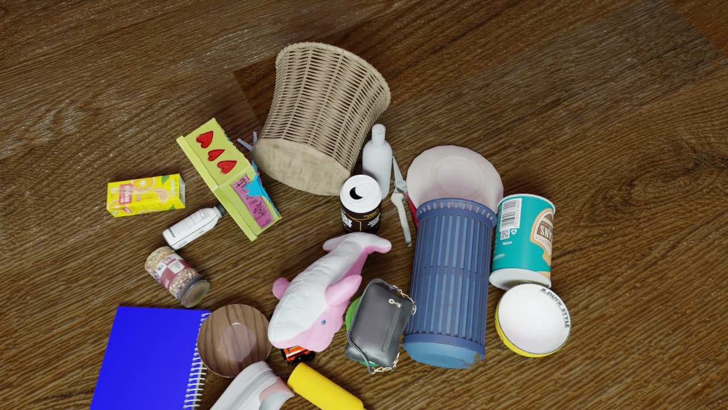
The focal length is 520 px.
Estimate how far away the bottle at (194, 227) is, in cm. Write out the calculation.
Edge pixels: (167, 242), (224, 208)
Real size: about 12.2 cm
Apparent size = sqrt((224 - 167)^2 + (242 - 208)^2) = 66 px
Depth = focal length * real size / apparent size = 520 * 12.2 / 66 = 96.1 cm
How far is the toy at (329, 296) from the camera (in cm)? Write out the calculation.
Edge pixels: (355, 232), (281, 348)
Real size: about 22.5 cm
Apparent size = sqrt((355 - 281)^2 + (348 - 232)^2) = 138 px
Depth = focal length * real size / apparent size = 520 * 22.5 / 138 = 84.8 cm
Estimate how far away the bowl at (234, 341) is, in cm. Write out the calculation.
Edge pixels: (197, 344), (271, 344)
Real size: about 12.3 cm
Apparent size = 271 - 197 = 74 px
Depth = focal length * real size / apparent size = 520 * 12.3 / 74 = 86.4 cm
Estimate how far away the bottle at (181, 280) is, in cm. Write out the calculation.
Edge pixels: (151, 253), (201, 300)
Real size: about 12.0 cm
Apparent size = sqrt((201 - 151)^2 + (300 - 253)^2) = 69 px
Depth = focal length * real size / apparent size = 520 * 12.0 / 69 = 90.4 cm
